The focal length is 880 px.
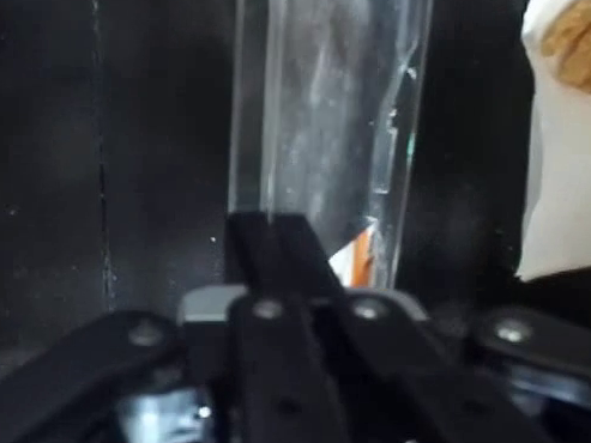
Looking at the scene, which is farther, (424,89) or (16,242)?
(424,89)

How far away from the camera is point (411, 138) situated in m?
0.292

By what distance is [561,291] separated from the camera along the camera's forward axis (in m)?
0.353

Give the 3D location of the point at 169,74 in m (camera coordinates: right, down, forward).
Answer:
(-0.036, -0.042, 0.250)

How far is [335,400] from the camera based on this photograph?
0.103 meters

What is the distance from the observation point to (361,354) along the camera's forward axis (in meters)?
0.123

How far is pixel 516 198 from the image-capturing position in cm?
32.5

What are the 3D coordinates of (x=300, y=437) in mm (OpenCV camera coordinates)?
(0, 23, 96)

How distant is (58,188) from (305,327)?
0.142 metres

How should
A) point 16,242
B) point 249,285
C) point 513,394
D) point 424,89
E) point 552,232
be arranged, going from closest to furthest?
point 513,394, point 249,285, point 16,242, point 424,89, point 552,232

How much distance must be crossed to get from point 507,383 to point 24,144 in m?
0.160

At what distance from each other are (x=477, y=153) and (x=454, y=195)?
16 millimetres

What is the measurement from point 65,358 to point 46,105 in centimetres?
14.0

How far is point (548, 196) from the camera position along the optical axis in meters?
0.328

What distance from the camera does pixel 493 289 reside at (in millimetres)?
337

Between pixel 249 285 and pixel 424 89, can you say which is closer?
pixel 249 285

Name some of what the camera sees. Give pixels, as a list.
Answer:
- lid [343, 44]

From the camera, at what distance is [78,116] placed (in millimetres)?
242
